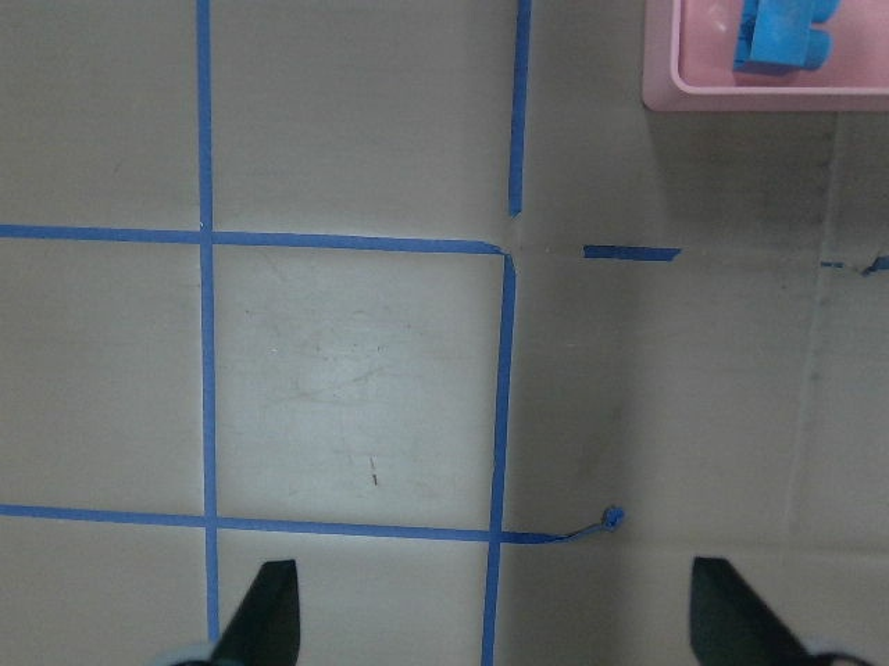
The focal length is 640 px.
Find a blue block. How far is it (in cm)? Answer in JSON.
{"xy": [779, 42], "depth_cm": 43.9}
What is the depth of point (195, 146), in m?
0.50
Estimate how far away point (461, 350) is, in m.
0.52
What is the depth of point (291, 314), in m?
0.52
